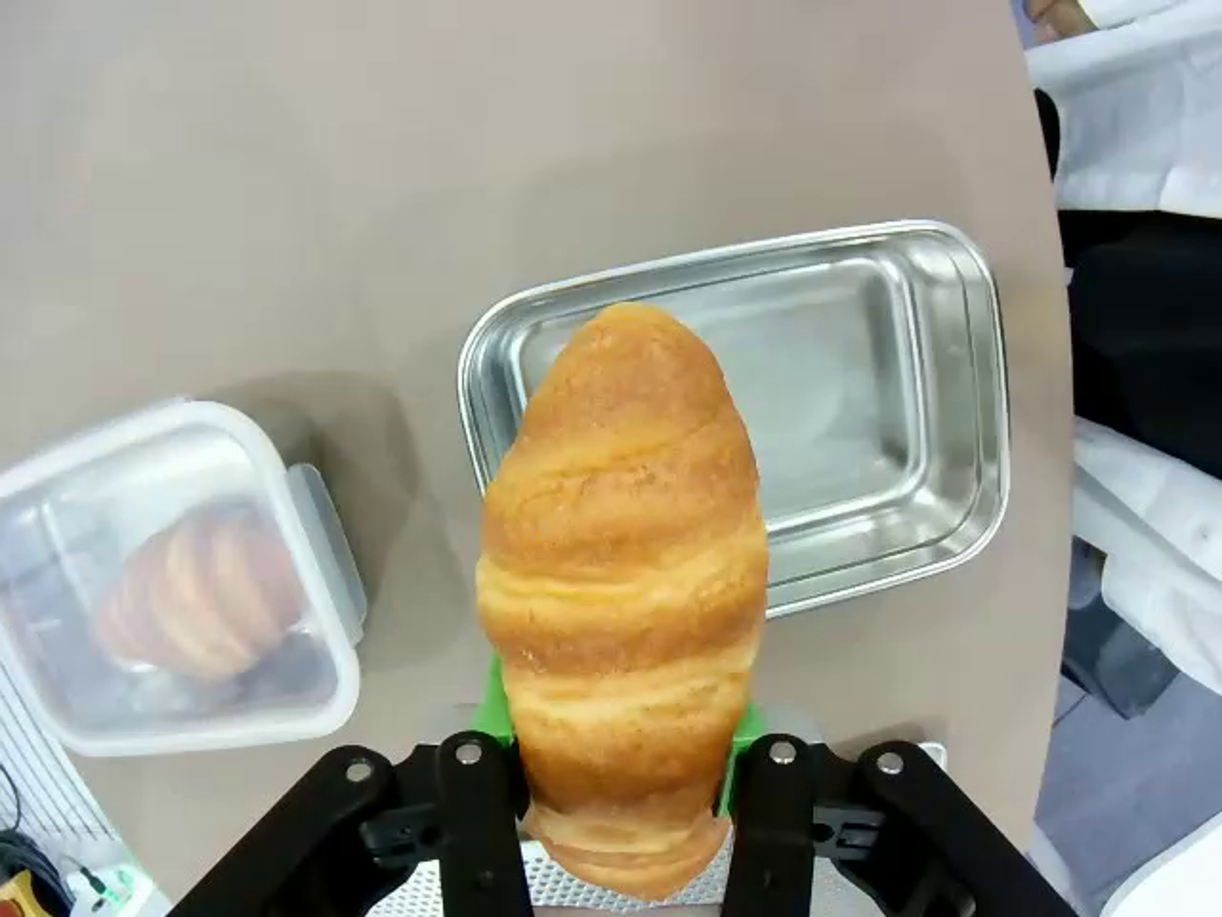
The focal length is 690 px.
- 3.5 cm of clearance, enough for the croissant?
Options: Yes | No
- No
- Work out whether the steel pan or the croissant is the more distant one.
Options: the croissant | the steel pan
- the steel pan
